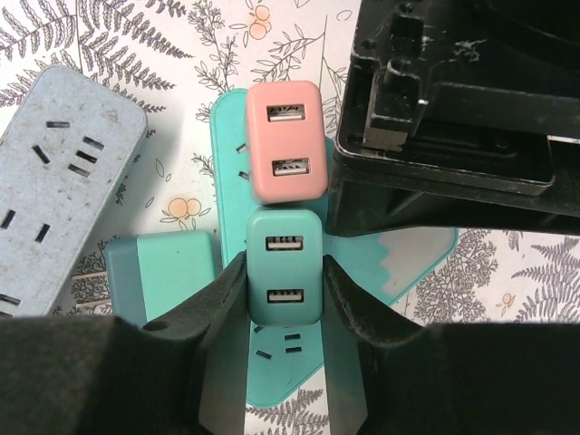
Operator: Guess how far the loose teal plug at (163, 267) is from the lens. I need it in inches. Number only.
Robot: 6.2
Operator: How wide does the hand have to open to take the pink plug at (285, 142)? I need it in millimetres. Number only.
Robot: 26
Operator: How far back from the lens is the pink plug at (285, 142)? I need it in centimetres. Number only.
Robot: 11.7
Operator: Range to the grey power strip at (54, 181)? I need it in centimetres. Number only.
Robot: 14.3
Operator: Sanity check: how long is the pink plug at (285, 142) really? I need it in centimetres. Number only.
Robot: 3.9
